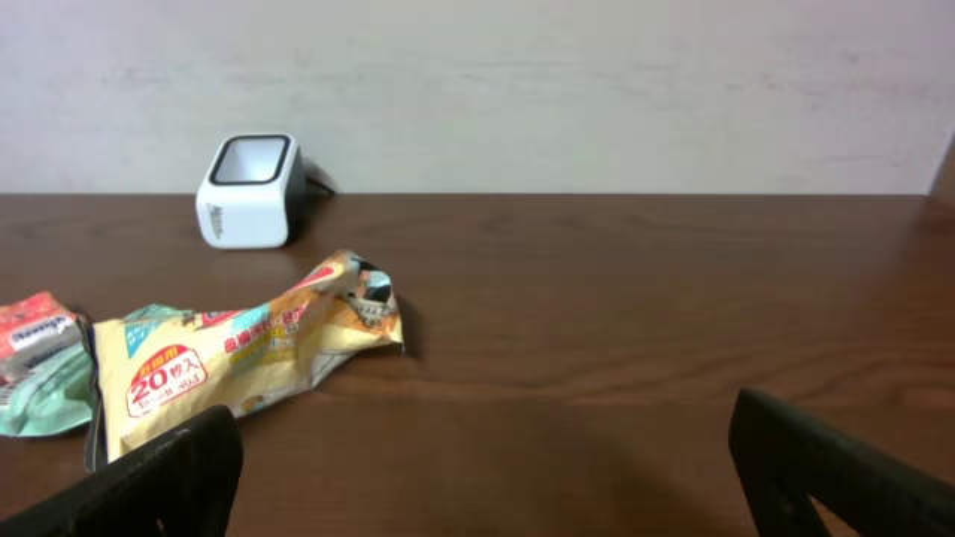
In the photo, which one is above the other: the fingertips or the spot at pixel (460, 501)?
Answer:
The fingertips appear above the spot at pixel (460, 501) in the photo.
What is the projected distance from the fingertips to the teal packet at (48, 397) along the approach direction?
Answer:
Estimated 158 mm.
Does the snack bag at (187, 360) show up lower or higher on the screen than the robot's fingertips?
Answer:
In the picture, the snack bag at (187, 360) appears higher than the robot's fingertips.
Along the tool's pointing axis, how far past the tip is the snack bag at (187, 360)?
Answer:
Approx. 138 mm.
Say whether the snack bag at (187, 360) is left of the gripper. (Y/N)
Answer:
Y
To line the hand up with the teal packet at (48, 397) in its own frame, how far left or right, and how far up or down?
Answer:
Go 259 mm left and 122 mm down.
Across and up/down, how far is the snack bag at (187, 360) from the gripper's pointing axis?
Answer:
It's 152 mm left and 80 mm down in the gripper's frame.
